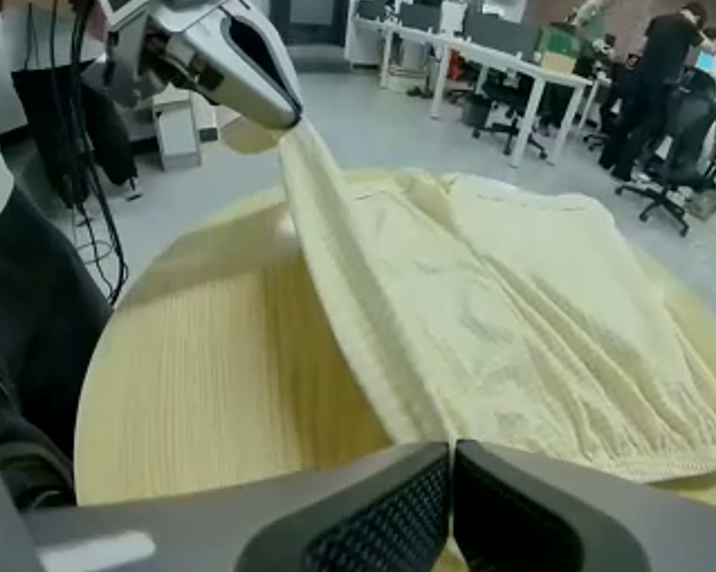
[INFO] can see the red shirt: no
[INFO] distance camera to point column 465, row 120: 320 cm
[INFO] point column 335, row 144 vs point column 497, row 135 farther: point column 497, row 135
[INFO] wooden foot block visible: no
